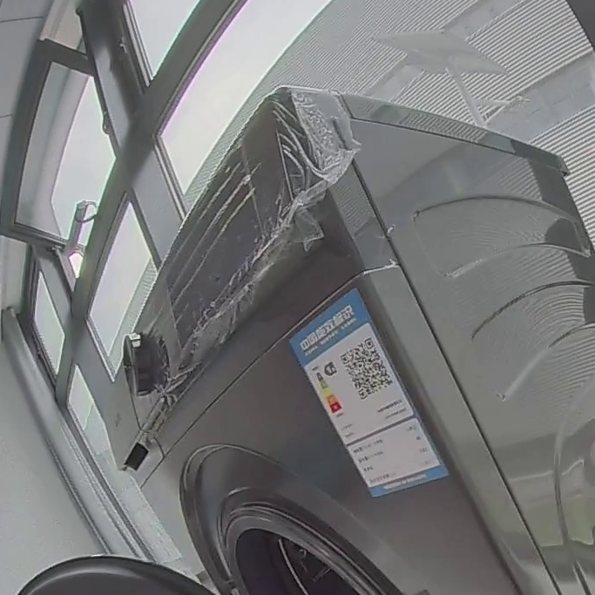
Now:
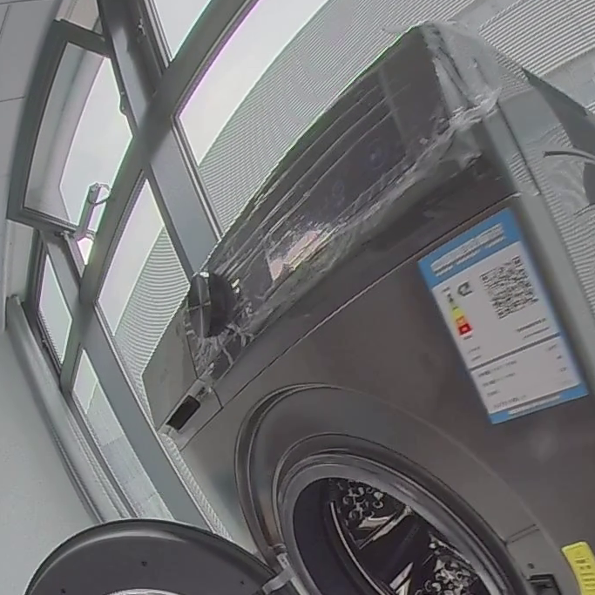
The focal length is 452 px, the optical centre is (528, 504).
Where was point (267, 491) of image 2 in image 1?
[216, 533]
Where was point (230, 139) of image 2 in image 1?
[208, 159]
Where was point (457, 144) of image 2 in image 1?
[301, 226]
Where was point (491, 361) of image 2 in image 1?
[362, 438]
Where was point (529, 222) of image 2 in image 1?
[378, 301]
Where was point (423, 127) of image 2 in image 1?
[272, 209]
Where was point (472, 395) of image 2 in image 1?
[352, 469]
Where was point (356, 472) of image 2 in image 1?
[279, 527]
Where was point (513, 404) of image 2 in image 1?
[386, 480]
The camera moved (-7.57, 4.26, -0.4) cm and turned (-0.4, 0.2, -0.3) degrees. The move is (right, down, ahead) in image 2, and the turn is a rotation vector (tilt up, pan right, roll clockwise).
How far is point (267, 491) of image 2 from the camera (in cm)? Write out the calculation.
Same point in image 1: (216, 533)
Lens distortion: too large to triangulate
Estimated depth: about 47.2 cm
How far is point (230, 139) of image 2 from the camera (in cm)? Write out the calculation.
Same point in image 1: (208, 159)
Lens distortion: too large to triangulate
Estimated depth: about 104.5 cm
